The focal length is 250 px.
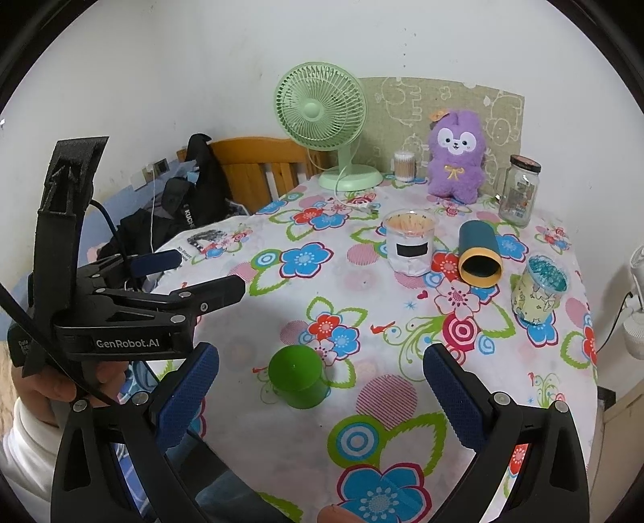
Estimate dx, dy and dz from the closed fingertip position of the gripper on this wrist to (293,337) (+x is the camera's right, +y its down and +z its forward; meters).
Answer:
(-0.033, 0.038, 0.160)

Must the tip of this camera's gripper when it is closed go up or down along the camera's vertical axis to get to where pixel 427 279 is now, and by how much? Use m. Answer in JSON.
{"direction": "up", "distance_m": 0.030}

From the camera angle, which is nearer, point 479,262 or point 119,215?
point 479,262

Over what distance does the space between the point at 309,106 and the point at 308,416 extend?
532mm

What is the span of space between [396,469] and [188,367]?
19.4 cm

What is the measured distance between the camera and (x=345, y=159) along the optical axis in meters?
0.594

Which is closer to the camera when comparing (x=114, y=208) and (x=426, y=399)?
(x=426, y=399)

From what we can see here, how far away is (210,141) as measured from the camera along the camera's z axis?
0.966 metres

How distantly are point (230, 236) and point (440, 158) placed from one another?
0.495 m

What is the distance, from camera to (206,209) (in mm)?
959

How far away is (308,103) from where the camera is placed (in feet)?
1.399

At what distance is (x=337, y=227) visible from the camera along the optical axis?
46.0 cm

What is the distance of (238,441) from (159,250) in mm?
625

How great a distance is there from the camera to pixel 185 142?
1.094 meters

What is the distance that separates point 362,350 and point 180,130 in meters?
1.443

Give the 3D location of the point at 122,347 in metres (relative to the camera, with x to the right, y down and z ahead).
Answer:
(-0.090, 0.033, 0.083)

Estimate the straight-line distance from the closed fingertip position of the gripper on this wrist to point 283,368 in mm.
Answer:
100

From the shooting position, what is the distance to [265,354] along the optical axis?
0.901ft

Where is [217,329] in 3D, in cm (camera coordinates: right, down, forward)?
(-14.0, 7.4, 31.2)

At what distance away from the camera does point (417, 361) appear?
0.787ft

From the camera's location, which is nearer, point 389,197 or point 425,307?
point 425,307

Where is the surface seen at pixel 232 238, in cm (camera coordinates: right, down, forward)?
(-18.2, -7.6, 48.7)

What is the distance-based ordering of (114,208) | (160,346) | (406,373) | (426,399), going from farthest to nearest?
(114,208) > (406,373) > (426,399) > (160,346)

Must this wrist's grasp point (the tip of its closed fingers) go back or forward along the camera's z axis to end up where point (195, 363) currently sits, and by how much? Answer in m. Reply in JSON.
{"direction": "back", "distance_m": 0.041}

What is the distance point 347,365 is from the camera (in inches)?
9.88

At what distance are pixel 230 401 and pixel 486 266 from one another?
38.6 centimetres

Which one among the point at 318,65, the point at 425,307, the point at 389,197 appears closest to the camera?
the point at 425,307
